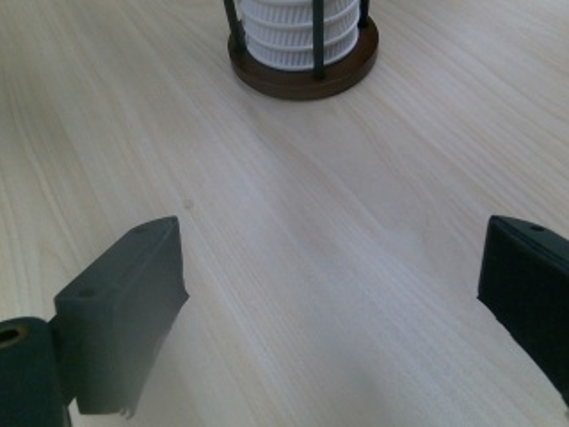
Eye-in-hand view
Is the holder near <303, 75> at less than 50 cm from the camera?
yes
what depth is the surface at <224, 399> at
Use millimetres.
approximately 169 mm
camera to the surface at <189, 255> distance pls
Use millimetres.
approximately 205 mm
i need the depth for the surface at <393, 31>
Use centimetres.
approximately 28.6 cm
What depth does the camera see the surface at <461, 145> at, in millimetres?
approximately 227 mm
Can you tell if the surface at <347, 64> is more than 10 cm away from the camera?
yes
